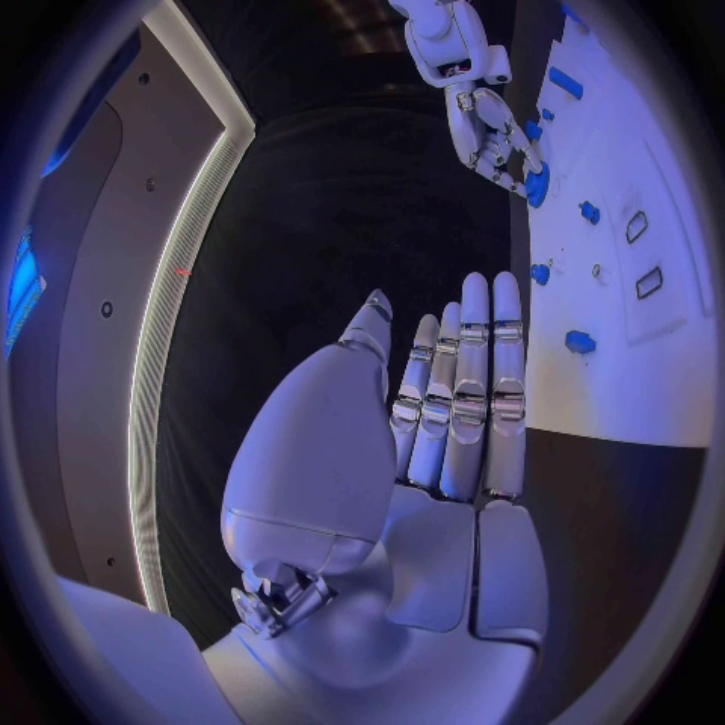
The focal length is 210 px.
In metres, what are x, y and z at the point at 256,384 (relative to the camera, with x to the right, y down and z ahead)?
(-0.427, 0.069, 0.727)

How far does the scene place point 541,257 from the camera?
0.704 feet

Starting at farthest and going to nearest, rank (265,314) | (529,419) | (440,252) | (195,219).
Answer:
1. (195,219)
2. (265,314)
3. (440,252)
4. (529,419)

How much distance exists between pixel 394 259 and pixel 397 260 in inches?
0.45

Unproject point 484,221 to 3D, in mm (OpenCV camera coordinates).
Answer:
(395, -381, 568)

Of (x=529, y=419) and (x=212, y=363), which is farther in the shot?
(x=212, y=363)

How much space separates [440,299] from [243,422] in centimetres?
79.7

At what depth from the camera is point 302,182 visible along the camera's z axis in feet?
2.681

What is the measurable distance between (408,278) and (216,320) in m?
0.908

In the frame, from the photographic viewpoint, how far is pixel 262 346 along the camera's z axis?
741 mm

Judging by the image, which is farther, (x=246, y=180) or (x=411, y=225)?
(x=246, y=180)

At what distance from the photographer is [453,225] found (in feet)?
1.951

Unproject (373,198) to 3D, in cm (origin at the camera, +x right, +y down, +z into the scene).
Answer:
(2.7, -49.7, 69.0)

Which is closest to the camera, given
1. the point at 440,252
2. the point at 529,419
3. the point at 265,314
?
the point at 529,419

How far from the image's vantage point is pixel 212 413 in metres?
0.788

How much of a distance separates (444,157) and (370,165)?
0.307 m

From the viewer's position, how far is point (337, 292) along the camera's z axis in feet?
2.220

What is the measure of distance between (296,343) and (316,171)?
681 millimetres

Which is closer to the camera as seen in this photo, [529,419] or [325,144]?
[529,419]

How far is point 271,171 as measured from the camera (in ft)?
3.022

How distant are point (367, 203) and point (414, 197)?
0.578ft

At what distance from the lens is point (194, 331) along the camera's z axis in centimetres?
91.6

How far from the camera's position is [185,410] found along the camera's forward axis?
86.2 centimetres
